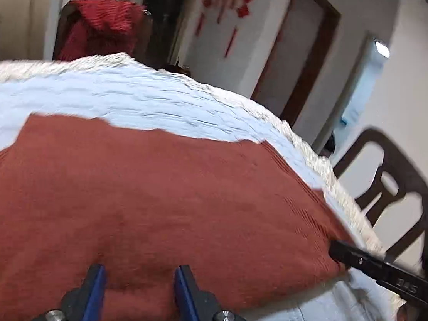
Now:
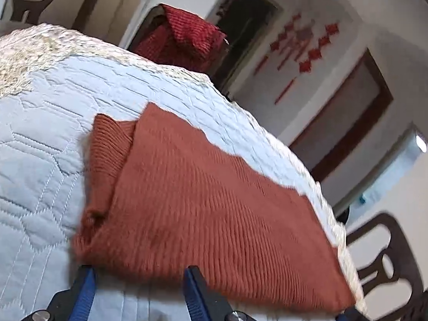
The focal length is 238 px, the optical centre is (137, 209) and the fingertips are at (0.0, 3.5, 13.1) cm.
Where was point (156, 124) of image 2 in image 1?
[35, 138]
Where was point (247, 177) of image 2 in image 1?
[174, 149]
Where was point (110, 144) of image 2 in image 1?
out of view
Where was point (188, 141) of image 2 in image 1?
[78, 140]
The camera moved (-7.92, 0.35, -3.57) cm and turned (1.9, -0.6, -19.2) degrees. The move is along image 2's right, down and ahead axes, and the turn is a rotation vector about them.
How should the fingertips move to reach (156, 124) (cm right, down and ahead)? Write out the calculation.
Same point in image 1: (35, 138)
Lens distortion: too large to triangulate
Depth ≈ 21.9 cm
Right of the camera ≈ 1.9 cm
Down from the camera ≈ -8.1 cm
From the fingertips = (right, down, depth) − fingertips = (1.9, -8.1, 21.9) − (0.0, 3.5, 13.1) = (1.9, -11.6, 8.8) cm
Would the fingertips close on that exact spot? no
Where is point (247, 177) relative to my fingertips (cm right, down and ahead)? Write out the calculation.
Same point in image 1: (174, 149)
Lens distortion: too large to triangulate
Depth ≈ 25.4 cm
Right of the camera ≈ 12.8 cm
Down from the camera ≈ -3.7 cm
From the fingertips = (right, down, depth) − fingertips = (12.8, -3.7, 25.4) − (0.0, 3.5, 13.1) = (12.8, -7.2, 12.3) cm
Would the fingertips close on that exact spot? no
